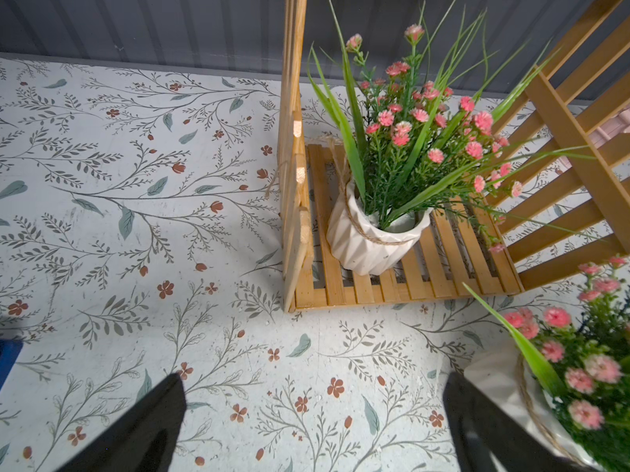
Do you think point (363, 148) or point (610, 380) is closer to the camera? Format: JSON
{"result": "point (610, 380)"}
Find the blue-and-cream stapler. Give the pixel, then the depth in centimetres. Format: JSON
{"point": null, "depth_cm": null}
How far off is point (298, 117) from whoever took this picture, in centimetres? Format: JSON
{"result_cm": 17.1}
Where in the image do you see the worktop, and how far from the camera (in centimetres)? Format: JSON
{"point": [99, 228], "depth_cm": 29.0}
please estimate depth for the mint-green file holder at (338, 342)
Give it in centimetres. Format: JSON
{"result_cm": null}
